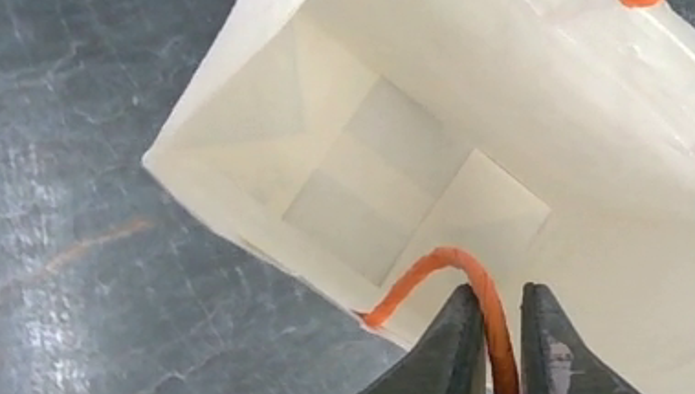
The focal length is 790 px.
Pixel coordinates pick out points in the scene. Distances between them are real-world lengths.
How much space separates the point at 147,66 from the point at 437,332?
0.363 m

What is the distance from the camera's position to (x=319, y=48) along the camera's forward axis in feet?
1.508

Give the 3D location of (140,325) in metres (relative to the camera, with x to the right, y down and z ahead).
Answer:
(-0.107, 0.069, 0.455)

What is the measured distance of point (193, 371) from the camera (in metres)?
0.462

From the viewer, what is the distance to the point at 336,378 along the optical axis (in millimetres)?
479

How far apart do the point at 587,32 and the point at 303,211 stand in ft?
0.814

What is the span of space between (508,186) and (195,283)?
0.192 meters

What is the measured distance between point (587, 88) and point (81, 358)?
12.19 inches

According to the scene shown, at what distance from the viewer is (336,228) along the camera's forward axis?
46.9 cm

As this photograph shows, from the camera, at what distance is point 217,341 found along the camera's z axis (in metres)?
0.464

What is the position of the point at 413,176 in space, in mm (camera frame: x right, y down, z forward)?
(41, -12, 476)

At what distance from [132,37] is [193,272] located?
128 mm

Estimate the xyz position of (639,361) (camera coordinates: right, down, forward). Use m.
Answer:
(0.114, 0.065, 0.295)

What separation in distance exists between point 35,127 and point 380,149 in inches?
6.97

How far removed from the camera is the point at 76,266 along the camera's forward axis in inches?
17.62

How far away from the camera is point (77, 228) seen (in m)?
0.447

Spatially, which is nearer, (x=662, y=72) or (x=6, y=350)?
(x=662, y=72)

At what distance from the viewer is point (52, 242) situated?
44.5cm

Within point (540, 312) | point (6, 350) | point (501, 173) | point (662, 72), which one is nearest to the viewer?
point (540, 312)

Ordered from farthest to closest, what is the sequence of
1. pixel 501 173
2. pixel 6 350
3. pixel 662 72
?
pixel 501 173 > pixel 6 350 > pixel 662 72

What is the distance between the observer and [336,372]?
0.478 m

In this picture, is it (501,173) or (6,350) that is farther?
(501,173)

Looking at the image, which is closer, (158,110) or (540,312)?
(540,312)
